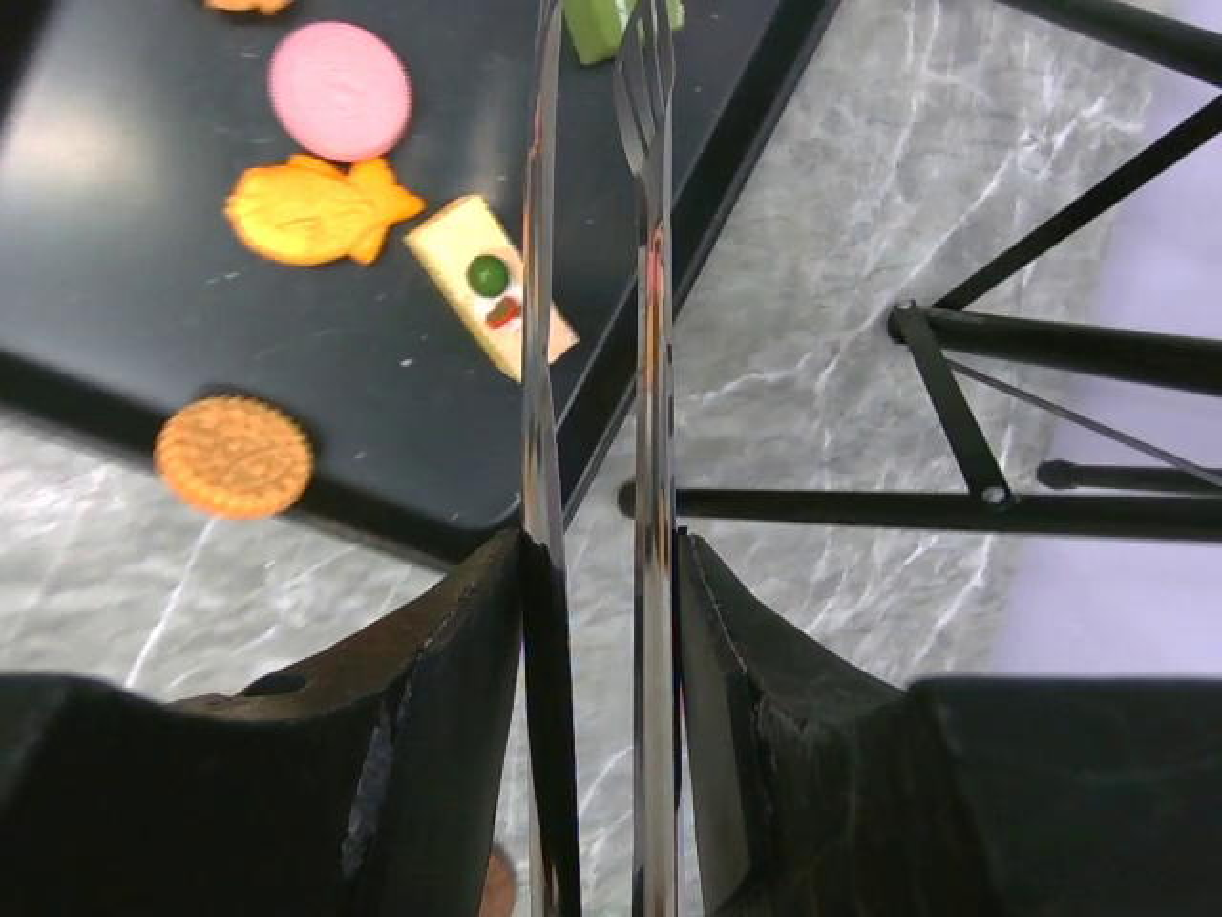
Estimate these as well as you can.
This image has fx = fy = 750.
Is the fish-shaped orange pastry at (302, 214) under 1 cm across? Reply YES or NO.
NO

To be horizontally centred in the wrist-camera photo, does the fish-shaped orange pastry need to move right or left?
right

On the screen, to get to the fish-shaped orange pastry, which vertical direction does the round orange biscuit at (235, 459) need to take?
up

